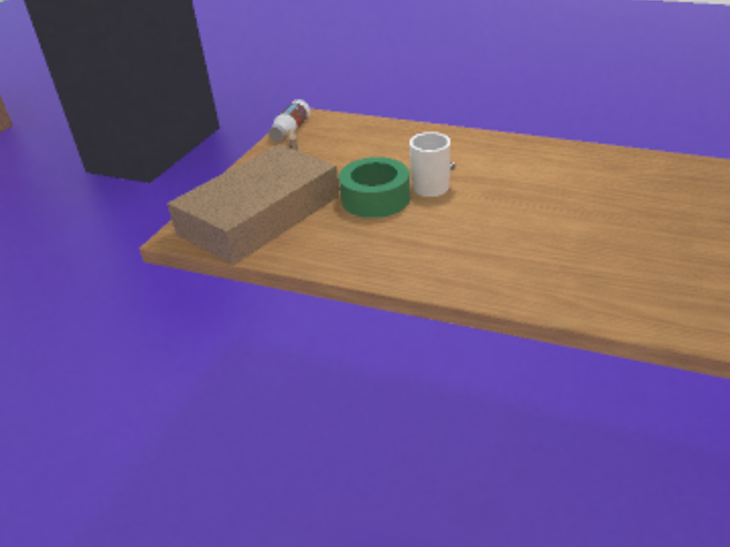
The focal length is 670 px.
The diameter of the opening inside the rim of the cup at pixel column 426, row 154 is 0.058 m.
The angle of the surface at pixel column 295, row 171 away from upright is 90°.
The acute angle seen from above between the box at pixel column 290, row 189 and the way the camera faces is 44°.
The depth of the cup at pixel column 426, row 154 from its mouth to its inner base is 0.083 m.
